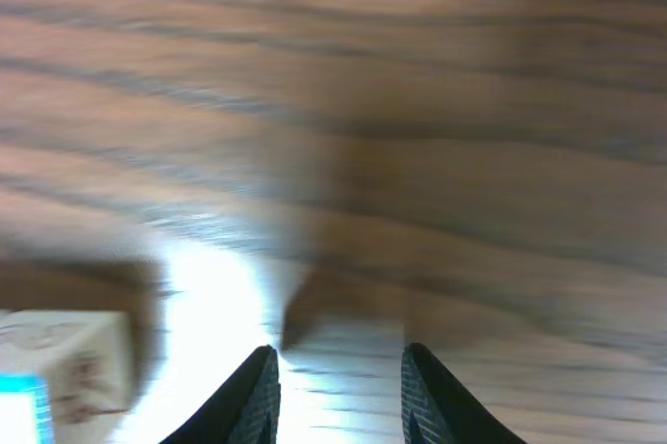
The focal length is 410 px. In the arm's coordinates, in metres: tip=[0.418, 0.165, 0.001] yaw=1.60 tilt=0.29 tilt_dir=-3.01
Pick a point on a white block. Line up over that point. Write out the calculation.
White block: at (33, 373)
Spot straight below the gripper: (336, 358)
Gap right in the picture ≈ -0.060 m
Gap up in the picture ≈ 0.006 m, after correcting for the viewing angle (in raw pixels, the point is below the landing spot)
Picture right, in the arm's axes = (cos(yaw), sin(yaw)) = (cos(1.60), sin(1.60)) = (-0.029, 1.000)
Picture up, in the arm's axes = (-sin(yaw), cos(yaw)) = (-1.000, -0.029)
Move = gap right × picture right + gap up × picture up = -0.060 × (-0.029, 1.000) + 0.006 × (-1.000, -0.029) = (-0.004, -0.060) m
Target = tip + move = (0.418, 0.165) + (-0.004, -0.060) = (0.414, 0.105) m
Length of the move = √((-0.004)² + (-0.060)²) = 0.060 m
Lined up already (within 0.02 m)? 0.060 ≥ 0.02, so no
